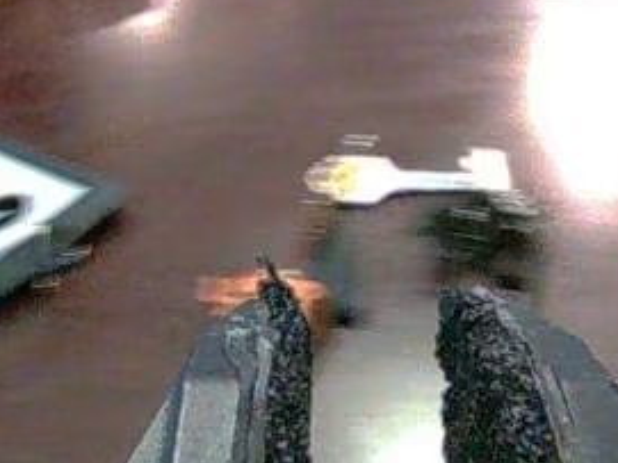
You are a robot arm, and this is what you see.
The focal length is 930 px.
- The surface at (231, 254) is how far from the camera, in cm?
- 30.8 cm
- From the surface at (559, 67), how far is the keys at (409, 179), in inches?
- 3.7 in
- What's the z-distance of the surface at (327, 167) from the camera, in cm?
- 33.6 cm
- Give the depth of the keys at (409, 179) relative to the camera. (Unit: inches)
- 12.5 in
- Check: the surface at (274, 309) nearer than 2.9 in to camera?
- No
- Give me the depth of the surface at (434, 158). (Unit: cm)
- 32.9 cm
